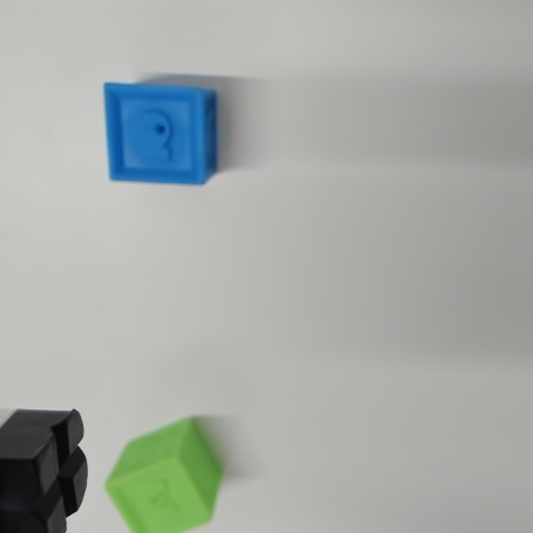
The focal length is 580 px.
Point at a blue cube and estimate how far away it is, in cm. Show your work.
Pixel: (162, 126)
Opposite edges: (108, 133), (216, 133)
Size in pixels = 216 - 108 = 108 px
Actual size ≈ 6.4 cm
Distance from the camera = focal length × actual size / size in pixels = 580 × 6.4 / 108 = 34.4 cm
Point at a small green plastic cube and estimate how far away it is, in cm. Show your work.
Pixel: (162, 483)
Opposite edges: (114, 503), (217, 462)
Size in pixels = √((217 - 114)² + (503 - 462)²) = 111 px
Actual size ≈ 7.6 cm
Distance from the camera = focal length × actual size / size in pixels = 580 × 7.6 / 111 = 39.7 cm
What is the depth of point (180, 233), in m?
0.396
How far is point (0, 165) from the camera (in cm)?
38.1
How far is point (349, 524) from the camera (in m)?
0.462
